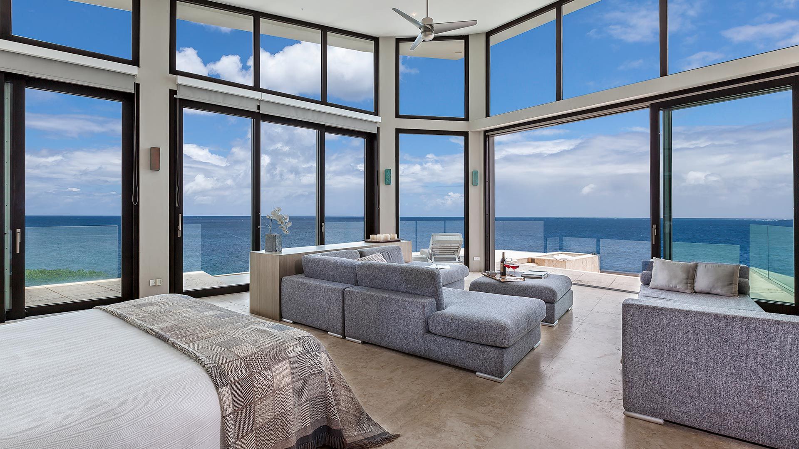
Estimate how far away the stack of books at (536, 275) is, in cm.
439.1
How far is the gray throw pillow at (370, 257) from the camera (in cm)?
432.0
